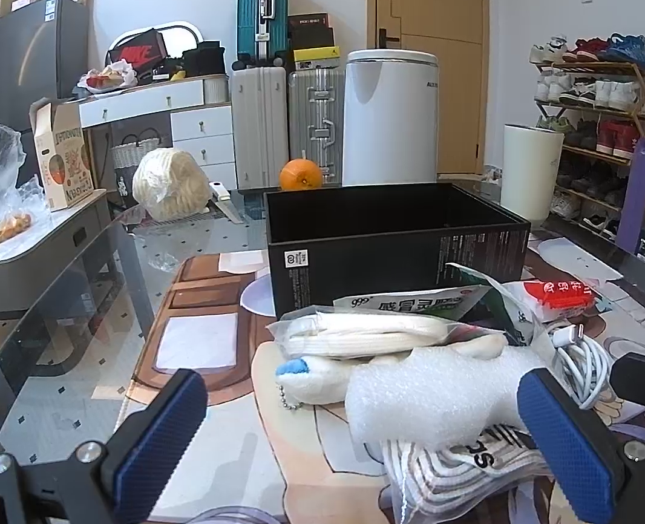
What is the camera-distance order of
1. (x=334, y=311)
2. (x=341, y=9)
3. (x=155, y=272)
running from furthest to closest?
1. (x=341, y=9)
2. (x=155, y=272)
3. (x=334, y=311)

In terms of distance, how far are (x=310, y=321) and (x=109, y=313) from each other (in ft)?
0.686

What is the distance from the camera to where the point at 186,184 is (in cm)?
49.4

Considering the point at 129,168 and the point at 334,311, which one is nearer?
the point at 334,311

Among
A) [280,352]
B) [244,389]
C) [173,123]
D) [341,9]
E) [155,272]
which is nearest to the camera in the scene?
[244,389]

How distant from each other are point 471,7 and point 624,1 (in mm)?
1277

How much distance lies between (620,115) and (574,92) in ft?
0.964

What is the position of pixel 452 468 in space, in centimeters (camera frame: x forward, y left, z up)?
(11.4, -4.5, -7.6)

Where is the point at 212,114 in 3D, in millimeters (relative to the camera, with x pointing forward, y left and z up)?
(1809, 597, 777)

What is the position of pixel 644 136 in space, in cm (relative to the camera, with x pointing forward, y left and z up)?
(102.7, -129.7, 52.7)

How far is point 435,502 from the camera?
0.108 m

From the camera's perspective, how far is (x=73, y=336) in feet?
0.818

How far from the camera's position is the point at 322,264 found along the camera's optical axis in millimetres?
211

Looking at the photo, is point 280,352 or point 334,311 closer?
point 334,311

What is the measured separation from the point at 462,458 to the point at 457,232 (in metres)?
0.138

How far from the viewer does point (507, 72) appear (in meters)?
2.086

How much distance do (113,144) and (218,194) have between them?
2.007 metres

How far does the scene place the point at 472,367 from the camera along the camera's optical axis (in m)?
0.137

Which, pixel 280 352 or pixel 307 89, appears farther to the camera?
pixel 307 89

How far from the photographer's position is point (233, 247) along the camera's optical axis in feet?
1.297

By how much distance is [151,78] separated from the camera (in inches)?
67.73

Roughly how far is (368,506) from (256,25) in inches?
80.68

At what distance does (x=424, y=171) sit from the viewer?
0.502m
